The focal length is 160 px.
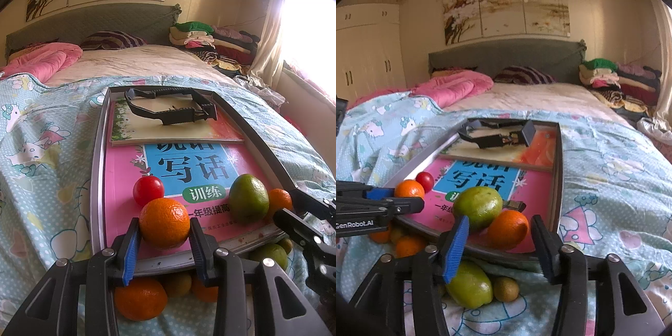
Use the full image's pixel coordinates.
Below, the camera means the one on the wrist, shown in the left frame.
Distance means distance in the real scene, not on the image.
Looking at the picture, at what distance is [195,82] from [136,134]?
0.326 metres

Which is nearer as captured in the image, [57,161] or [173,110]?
[57,161]

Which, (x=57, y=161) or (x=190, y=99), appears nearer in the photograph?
(x=57, y=161)

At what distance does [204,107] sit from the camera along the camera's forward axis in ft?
0.730

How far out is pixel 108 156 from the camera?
18.1 cm

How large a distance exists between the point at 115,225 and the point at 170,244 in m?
0.058

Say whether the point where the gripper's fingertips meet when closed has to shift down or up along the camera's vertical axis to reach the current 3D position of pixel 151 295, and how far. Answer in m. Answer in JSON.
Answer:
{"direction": "down", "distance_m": 0.038}

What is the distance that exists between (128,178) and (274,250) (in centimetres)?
17.1

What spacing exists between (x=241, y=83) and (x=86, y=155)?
1.504m

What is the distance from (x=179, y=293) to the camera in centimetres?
9.4

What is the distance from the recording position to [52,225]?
0.372 ft

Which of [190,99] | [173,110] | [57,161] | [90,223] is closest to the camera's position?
[90,223]

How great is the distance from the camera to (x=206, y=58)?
1.234 meters

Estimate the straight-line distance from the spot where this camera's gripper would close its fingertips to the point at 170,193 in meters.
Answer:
0.037

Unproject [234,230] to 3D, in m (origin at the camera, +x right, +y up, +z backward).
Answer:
(0.067, -0.061, -0.140)

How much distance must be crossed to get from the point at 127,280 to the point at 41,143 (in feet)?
0.745

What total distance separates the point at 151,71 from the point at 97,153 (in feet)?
1.554

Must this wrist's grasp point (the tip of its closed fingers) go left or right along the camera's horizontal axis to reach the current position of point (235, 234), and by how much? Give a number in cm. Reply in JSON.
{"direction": "right", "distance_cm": 6.9}

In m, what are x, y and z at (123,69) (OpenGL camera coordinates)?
(-0.156, 0.355, -0.477)

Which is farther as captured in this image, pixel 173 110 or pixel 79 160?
pixel 173 110

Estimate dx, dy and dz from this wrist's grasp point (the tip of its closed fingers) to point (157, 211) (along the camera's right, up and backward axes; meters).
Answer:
(-0.005, 0.017, 0.026)

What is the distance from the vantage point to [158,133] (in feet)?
0.692

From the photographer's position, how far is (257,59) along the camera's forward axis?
1.204 meters

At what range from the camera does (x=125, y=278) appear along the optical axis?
0.062 meters

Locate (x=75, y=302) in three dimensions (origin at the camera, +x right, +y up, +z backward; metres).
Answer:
(-0.045, -0.063, -0.045)

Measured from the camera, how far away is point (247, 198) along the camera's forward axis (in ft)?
0.420

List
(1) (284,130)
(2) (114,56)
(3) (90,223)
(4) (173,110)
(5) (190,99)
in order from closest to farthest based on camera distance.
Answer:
1. (3) (90,223)
2. (4) (173,110)
3. (5) (190,99)
4. (1) (284,130)
5. (2) (114,56)
